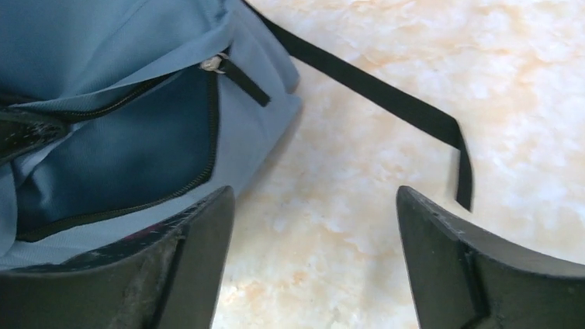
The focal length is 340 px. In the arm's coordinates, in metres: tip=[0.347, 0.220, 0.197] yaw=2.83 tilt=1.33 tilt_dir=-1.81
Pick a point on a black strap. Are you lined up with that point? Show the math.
Black strap: at (437, 123)
Going straight down, the gripper lands at: (373, 250)
Gap right in the picture ≈ 0.072 m
Gap up in the picture ≈ 0.118 m
Picture right, in the arm's axes = (cos(yaw), sin(yaw)) = (cos(2.83), sin(2.83)) = (-0.952, 0.307)
Picture up, in the arm's axes = (-sin(yaw), cos(yaw)) = (-0.307, -0.952)
Move = gap right × picture right + gap up × picture up = 0.072 × (-0.952, 0.307) + 0.118 × (-0.307, -0.952) = (-0.105, -0.090) m
Goal = tip + move = (0.347, 0.220) + (-0.105, -0.090) = (0.242, 0.130) m
Distance to move = √((-0.105)² + (-0.090)²) = 0.138 m
Lined up (within 0.02 m)? 0.138 ≥ 0.02, so no
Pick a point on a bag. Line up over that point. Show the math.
Bag: at (147, 103)
Going straight down, the gripper lands at: (373, 250)
Gap right in the picture ≈ -0.104 m
Gap up in the picture ≈ 0.062 m
Picture right, in the arm's axes = (cos(yaw), sin(yaw)) = (cos(2.83), sin(2.83)) = (-0.952, 0.307)
Picture up, in the arm's axes = (-sin(yaw), cos(yaw)) = (-0.307, -0.952)
Move = gap right × picture right + gap up × picture up = -0.104 × (-0.952, 0.307) + 0.062 × (-0.307, -0.952) = (0.080, -0.091) m
Goal = tip + move = (0.347, 0.220) + (0.080, -0.091) = (0.427, 0.129) m
Distance to move = √(0.080² + (-0.091)²) = 0.121 m
Lined up to begin with (within 0.02 m)? 0.121 ≥ 0.02, so no
